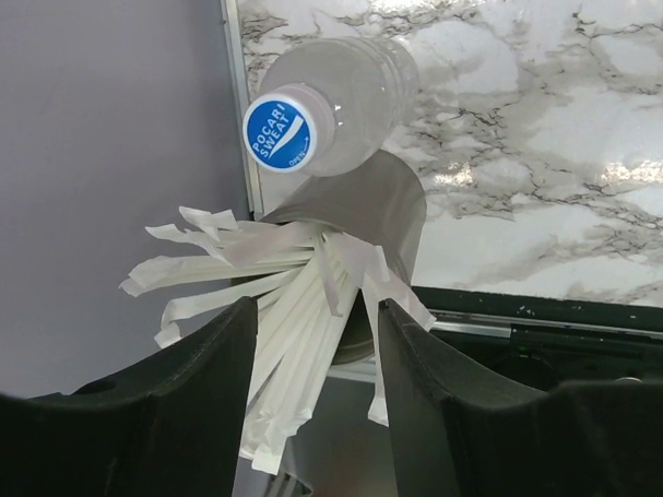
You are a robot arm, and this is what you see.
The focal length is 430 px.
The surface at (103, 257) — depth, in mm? 284 mm
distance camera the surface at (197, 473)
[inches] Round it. 3 in
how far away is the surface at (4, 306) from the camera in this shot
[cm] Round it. 23 cm
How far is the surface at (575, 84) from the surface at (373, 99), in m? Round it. 0.19 m
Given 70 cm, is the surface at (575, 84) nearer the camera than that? yes
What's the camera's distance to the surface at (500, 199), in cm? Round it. 35 cm
